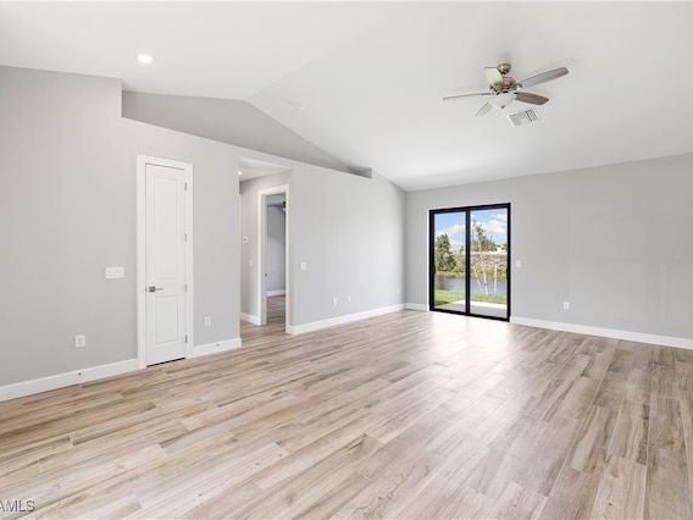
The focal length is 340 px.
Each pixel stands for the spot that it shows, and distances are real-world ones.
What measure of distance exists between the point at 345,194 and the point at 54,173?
430cm

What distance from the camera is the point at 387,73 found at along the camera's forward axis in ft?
13.2

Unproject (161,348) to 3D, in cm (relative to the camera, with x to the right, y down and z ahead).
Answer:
(-224, 107, 412)

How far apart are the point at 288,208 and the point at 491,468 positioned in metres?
4.50

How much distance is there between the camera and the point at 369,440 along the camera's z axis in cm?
249

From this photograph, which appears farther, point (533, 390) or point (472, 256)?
point (472, 256)

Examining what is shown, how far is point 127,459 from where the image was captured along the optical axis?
2.23 metres

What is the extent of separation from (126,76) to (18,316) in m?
2.74

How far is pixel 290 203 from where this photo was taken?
5636mm

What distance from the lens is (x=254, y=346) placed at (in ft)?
16.2

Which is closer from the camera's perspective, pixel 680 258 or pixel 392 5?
pixel 392 5

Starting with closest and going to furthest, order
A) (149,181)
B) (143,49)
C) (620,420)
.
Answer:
(620,420) → (143,49) → (149,181)

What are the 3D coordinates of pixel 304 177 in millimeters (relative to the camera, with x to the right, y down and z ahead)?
(-709, -1379, 5749)

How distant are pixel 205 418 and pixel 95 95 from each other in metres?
3.48

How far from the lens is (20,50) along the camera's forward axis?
9.75 feet

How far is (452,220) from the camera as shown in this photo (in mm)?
7544

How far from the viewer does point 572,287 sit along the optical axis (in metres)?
5.92

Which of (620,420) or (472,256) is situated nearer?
(620,420)

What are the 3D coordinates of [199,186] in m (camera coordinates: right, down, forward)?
(-1.91, -0.96, 4.42)

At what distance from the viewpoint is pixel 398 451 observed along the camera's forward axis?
2.36 m

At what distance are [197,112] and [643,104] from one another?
18.3 ft

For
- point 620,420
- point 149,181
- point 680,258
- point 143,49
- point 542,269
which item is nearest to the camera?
point 620,420

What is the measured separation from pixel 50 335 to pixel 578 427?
481 centimetres
